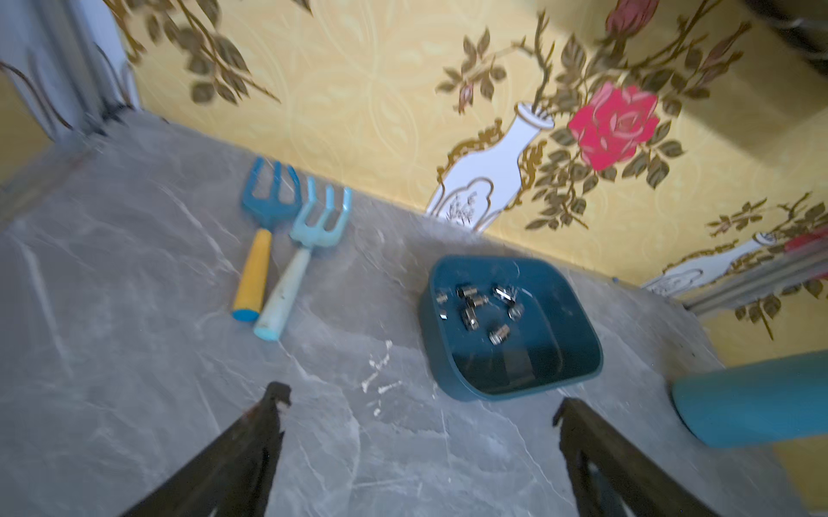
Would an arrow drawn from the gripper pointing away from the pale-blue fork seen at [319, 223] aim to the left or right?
right
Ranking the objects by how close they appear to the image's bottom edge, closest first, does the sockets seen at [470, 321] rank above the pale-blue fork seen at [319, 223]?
yes
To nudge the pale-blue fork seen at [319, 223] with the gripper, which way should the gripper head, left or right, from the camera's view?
left
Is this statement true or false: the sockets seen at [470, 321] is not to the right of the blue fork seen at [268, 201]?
false
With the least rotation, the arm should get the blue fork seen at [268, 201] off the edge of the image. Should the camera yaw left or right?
right
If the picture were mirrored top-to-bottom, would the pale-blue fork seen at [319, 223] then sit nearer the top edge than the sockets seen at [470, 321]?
no
